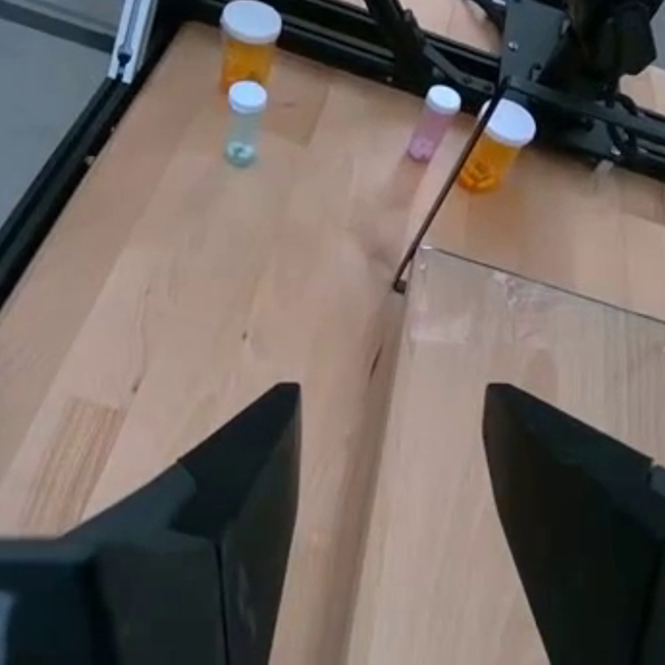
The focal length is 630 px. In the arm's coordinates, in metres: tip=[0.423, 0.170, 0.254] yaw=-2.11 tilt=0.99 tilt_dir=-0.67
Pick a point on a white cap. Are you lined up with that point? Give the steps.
White cap: pixel (251, 22)
Where the gripper would land if it went straight down: (253, 642)
Offset right in the picture ~ -0.040 m
Offset up in the picture ~ 0.410 m
Picture right, in the arm's axes = (cos(yaw), sin(yaw)) = (cos(-2.11), sin(-2.11)) = (-0.513, -0.858)
Picture up, in the arm's axes = (-sin(yaw), cos(yaw)) = (0.858, -0.513)
Move = offset right * picture right + offset up * picture up = -0.040 * (-0.513, -0.858) + 0.410 * (0.858, -0.513) = (0.372, -0.176) m
Target = tip + move = (0.423, 0.170) + (0.372, -0.176) = (0.795, -0.006) m
Length of the move = sqrt(0.372**2 + (-0.176)**2) = 0.412 m
Lined up (within 0.02 m)? 0.412 >= 0.02, so no
